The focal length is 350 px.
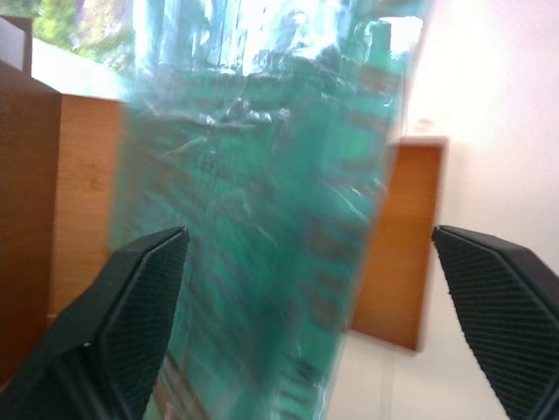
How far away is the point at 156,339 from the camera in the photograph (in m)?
0.081

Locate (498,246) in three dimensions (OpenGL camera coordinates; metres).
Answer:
(0.050, -0.008, -0.079)

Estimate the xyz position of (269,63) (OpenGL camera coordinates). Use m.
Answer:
(-0.004, 0.051, -0.117)

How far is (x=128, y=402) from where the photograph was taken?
0.224 feet

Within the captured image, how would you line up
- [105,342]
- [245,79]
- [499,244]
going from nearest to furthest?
[105,342] < [499,244] < [245,79]

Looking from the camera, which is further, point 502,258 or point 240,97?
point 240,97

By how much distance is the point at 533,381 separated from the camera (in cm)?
6.6

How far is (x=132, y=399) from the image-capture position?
69 mm

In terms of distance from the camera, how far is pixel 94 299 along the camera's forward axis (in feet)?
0.214

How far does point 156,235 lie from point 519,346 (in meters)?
0.081

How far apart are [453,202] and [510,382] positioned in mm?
187

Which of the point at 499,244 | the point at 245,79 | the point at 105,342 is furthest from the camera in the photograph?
the point at 245,79

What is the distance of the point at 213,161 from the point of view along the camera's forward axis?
0.126 metres

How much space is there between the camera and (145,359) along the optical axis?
0.246ft

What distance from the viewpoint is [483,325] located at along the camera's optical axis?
0.080m

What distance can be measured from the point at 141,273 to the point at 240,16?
0.336 feet

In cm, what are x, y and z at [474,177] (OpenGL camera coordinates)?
(13.2, 2.5, -23.4)

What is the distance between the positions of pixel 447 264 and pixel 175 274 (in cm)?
7.4

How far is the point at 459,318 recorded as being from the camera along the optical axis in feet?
0.299

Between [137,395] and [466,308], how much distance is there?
3.15 inches

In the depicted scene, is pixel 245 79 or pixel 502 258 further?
pixel 245 79

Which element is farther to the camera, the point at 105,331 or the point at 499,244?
the point at 499,244
